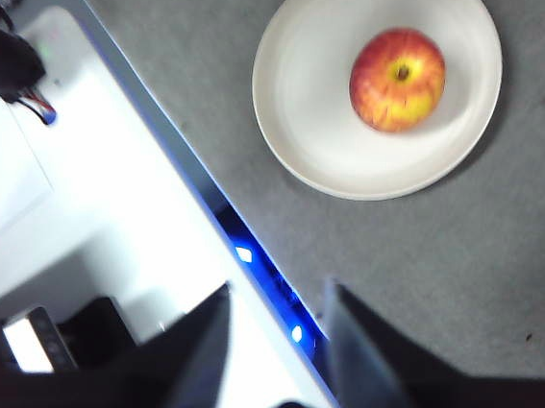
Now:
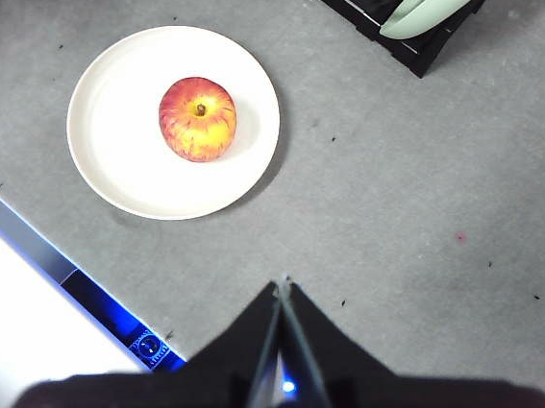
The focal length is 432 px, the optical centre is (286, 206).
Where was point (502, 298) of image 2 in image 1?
out of view
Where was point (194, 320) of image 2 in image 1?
hidden
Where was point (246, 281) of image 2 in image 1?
[412, 280]
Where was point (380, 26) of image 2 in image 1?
out of view
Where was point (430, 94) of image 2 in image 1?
out of view
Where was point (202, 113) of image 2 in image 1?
[403, 77]
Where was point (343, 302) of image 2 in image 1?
[529, 337]
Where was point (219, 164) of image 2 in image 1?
[410, 139]
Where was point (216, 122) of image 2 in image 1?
[419, 90]
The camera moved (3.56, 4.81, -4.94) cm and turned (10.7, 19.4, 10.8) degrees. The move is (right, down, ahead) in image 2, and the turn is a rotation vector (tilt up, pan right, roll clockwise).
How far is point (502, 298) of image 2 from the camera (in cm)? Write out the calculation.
Match in image 1: out of view, so can't triangulate
Depth by eye ≈ 41.5 cm
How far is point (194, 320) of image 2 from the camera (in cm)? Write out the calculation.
Match in image 1: hidden, so can't triangulate
Depth by eye ≈ 39.8 cm
